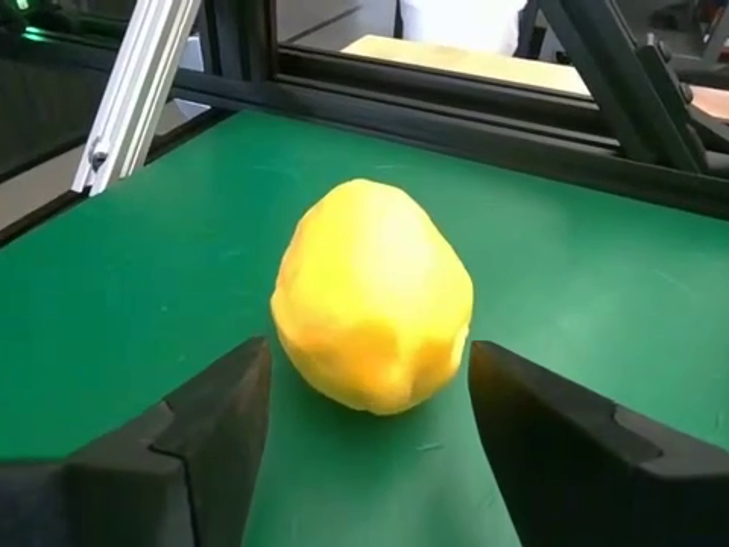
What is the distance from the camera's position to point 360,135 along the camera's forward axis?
268 millimetres

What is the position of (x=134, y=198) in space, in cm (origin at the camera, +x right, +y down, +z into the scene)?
(-10.0, -3.3, 20.6)

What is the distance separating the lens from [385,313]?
106mm

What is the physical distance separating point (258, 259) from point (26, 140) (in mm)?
2177

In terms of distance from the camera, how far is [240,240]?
7.44 inches

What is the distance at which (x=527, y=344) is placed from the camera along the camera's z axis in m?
0.16

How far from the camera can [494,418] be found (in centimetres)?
9.4

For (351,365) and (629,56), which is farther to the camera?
(629,56)

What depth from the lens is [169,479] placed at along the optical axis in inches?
2.05

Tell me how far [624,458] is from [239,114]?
0.27 meters

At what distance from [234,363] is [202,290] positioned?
8.5cm

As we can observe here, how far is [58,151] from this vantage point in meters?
1.96

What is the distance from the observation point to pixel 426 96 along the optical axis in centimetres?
29.1

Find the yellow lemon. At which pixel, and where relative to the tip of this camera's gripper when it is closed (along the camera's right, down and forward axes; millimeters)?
(372, 298), offset (-1, -14, -3)

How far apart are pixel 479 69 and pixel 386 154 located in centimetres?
16.0

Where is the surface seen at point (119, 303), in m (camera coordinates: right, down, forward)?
(-0.082, 0.010, 0.158)

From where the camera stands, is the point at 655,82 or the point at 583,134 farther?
the point at 583,134

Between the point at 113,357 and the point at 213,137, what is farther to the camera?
the point at 213,137
